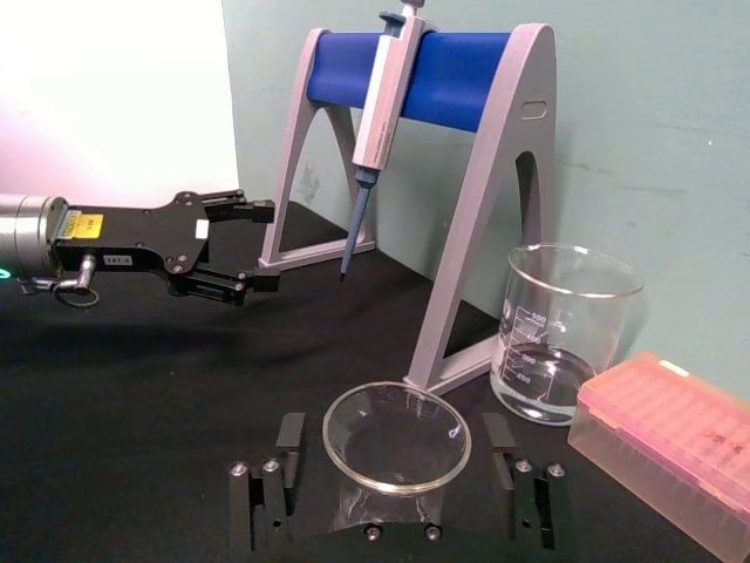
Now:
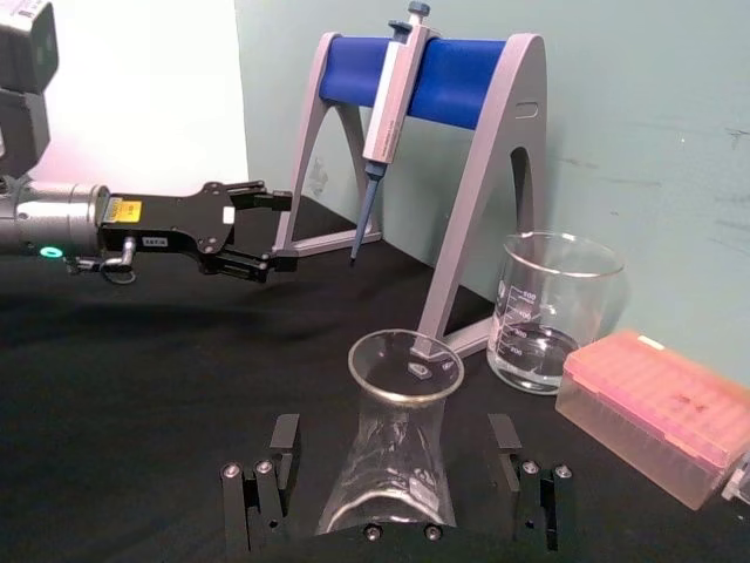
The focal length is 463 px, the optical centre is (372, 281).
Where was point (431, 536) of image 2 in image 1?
on the gripper
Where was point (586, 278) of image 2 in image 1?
[601, 299]
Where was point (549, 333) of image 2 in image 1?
[558, 355]
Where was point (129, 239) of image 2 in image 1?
[87, 258]
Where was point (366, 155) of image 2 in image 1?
[356, 160]
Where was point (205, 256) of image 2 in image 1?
[174, 276]
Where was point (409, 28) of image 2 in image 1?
[402, 20]
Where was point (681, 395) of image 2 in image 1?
[713, 433]
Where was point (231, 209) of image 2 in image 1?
[205, 222]
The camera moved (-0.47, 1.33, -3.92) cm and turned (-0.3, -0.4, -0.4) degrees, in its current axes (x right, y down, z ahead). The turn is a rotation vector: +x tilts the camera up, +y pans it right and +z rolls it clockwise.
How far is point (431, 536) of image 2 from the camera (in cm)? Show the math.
In image 1: it moves with the camera, so can't triangulate
Depth by eye ≈ 10.4 cm
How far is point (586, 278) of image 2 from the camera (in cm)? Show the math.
In image 1: (601, 299)
Lens distortion: small
Corrected for the turn = (601, 299) rotated by (0.3, 0.4, 0.4) degrees = (605, 298)
Shift in y = 298 − 278 = 20 px
Pixels from centre = 298 − 281 = 17 px
Depth = (focal length × move down − pixels from centre × move ahead) / shift = (463 × 1.33 − 17 × (-3.92)) / 20 = (615.79 − (-66.64)) / 20 = 682.43 / 20 = 34.1 cm
